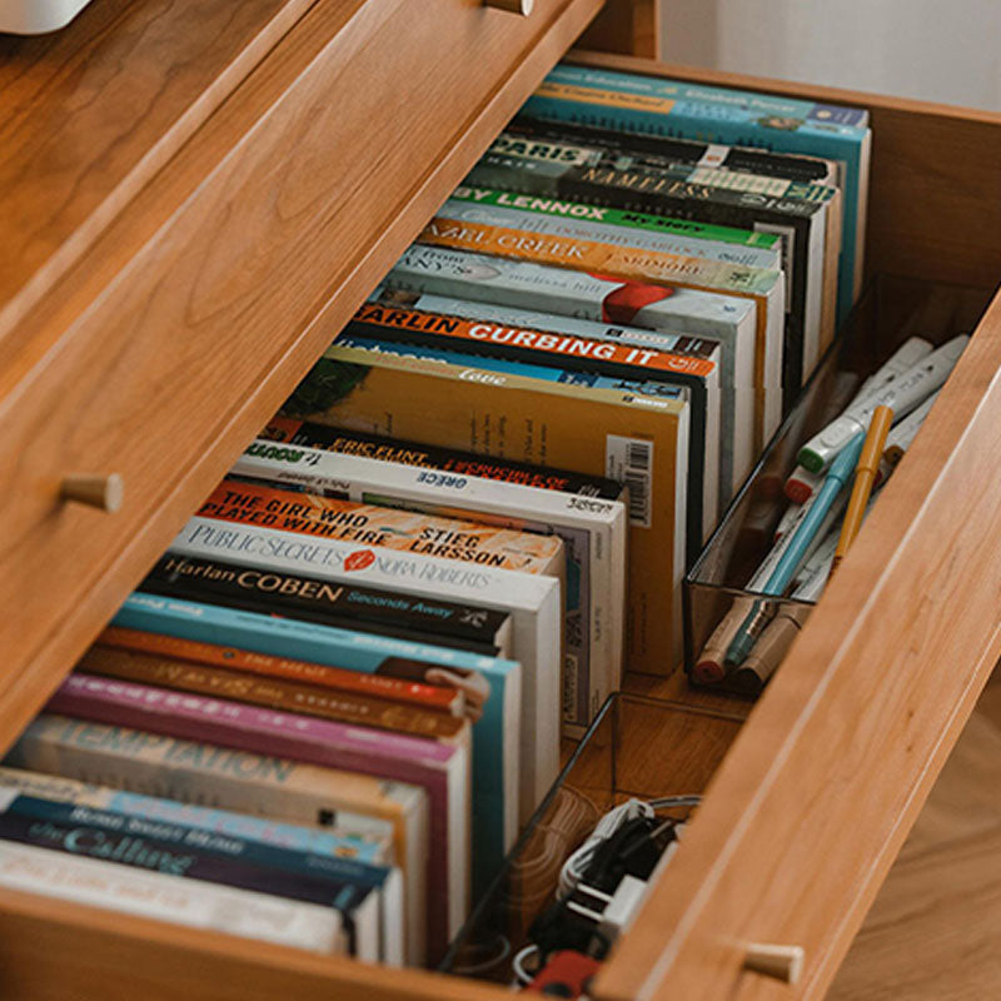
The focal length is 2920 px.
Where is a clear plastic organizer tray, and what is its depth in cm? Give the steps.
Location: (803, 419)
Edge pixels: (687, 671), (920, 284)
Size in the image = √((920 − 687)² + (671 − 284)²) = 452 px
Real size ≈ 21.0 cm
Depth = focal length × real size / size in the image = 2920 × 21.0 / 452 = 135.7 cm
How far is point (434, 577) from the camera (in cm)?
114.4
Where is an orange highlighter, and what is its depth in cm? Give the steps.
Location: (863, 481)
Edge pixels: (832, 573), (886, 407)
Size in the image = √((886 − 832)² + (573 − 407)²) = 175 px
Real size ≈ 7.7 cm
Depth = focal length × real size / size in the image = 2920 × 7.7 / 175 = 128.5 cm
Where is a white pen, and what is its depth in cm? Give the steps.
Location: (884, 397)
Edge pixels: (800, 463), (969, 340)
Size in the image = √((969 − 800)² + (463 − 340)²) = 209 px
Real size ≈ 9.6 cm
Depth = focal length × real size / size in the image = 2920 × 9.6 / 209 = 134.1 cm
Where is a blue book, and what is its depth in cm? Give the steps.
Location: (376, 660)
Edge pixels: (135, 592), (514, 768)
Size in the image = √((514 − 135)² + (768 − 592)²) = 418 px
Real size ≈ 15.8 cm
Depth = focal length × real size / size in the image = 2920 × 15.8 / 418 = 110.4 cm
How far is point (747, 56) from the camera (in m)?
1.776
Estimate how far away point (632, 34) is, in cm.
148.0
